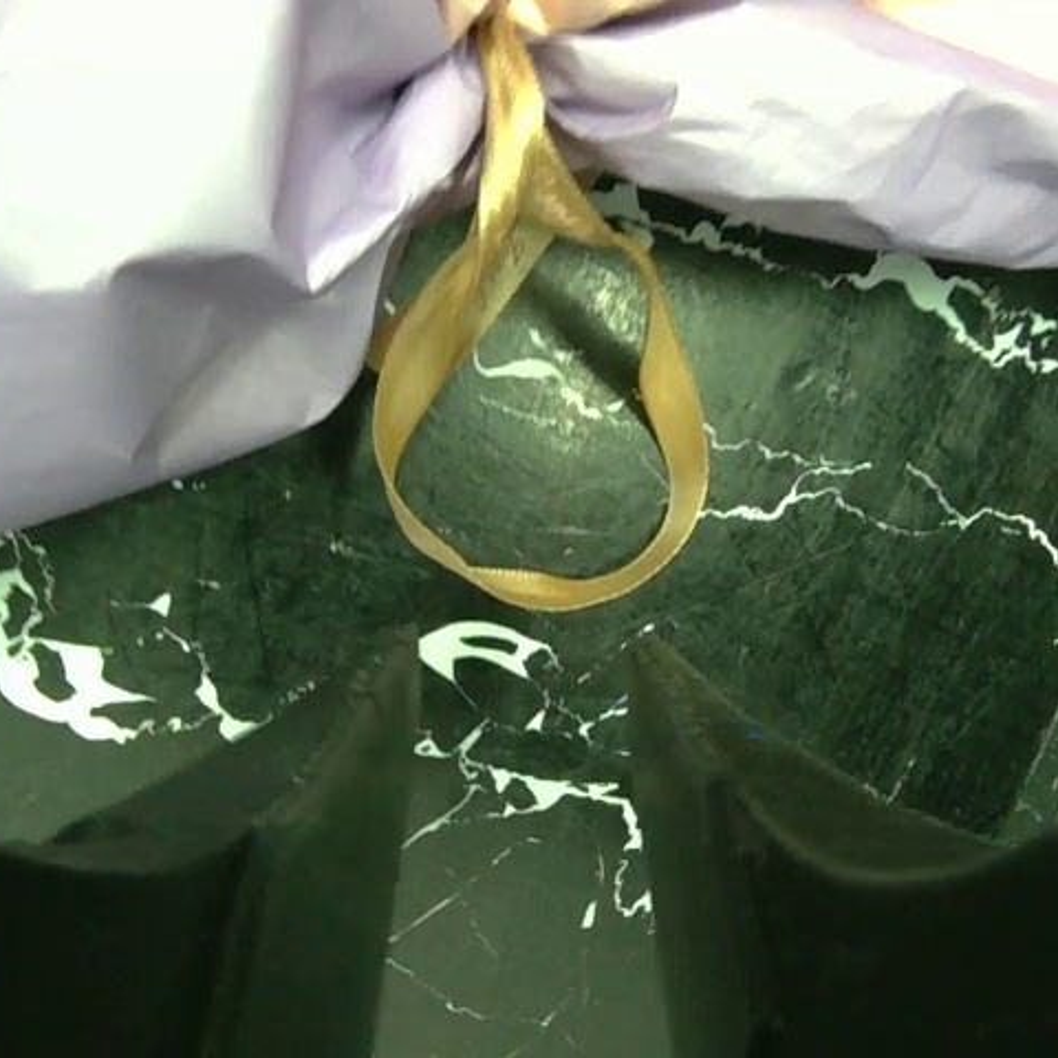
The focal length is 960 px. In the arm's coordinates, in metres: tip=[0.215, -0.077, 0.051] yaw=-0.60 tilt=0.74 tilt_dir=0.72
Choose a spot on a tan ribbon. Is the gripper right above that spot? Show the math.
Tan ribbon: pixel (534, 199)
Spot straight below the gripper: (478, 598)
Gap right in the picture ≈ -0.001 m
Gap up in the picture ≈ 0.066 m
Picture right, in the arm's axes = (cos(yaw), sin(yaw)) = (cos(-0.60), sin(-0.60)) = (0.825, -0.565)
Picture up, in the arm's axes = (-sin(yaw), cos(yaw)) = (0.565, 0.825)
Move = gap right * picture right + gap up * picture up = -0.001 * (0.825, -0.565) + 0.066 * (0.565, 0.825) = (0.036, 0.055) m
Target = tip + move = (0.215, -0.077) + (0.036, 0.055) = (0.251, -0.022) m
Length of the move = sqrt(0.036^2 + 0.055^2) = 0.066 m
Lined up (within 0.02 m)? 0.066 >= 0.02, so no
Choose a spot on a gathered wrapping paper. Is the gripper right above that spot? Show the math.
Gathered wrapping paper: pixel (9, 221)
Spot straight below the gripper: (478, 598)
Gap right in the picture ≈ -0.056 m
Gap up in the picture ≈ 0.056 m
Picture right, in the arm's axes = (cos(yaw), sin(yaw)) = (cos(-0.60), sin(-0.60)) = (0.825, -0.565)
Picture up, in the arm's axes = (-sin(yaw), cos(yaw)) = (0.565, 0.825)
Move = gap right * picture right + gap up * picture up = -0.056 * (0.825, -0.565) + 0.056 * (0.565, 0.825) = (-0.015, 0.078) m
Target = tip + move = (0.215, -0.077) + (-0.015, 0.078) = (0.200, 0.001) m
Length of the move = sqrt((-0.015)^2 + 0.078^2) = 0.079 m
Lined up (within 0.02 m)? 0.079 >= 0.02, so no
